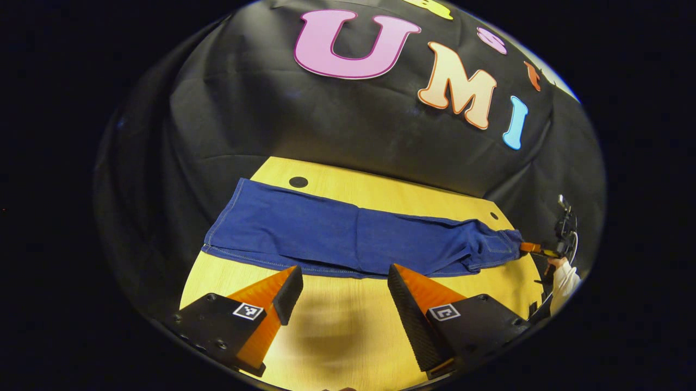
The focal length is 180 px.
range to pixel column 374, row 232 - 37 centimetres
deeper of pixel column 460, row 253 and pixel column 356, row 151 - Pixel column 356, row 151
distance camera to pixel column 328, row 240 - 32 centimetres
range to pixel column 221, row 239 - 25 centimetres
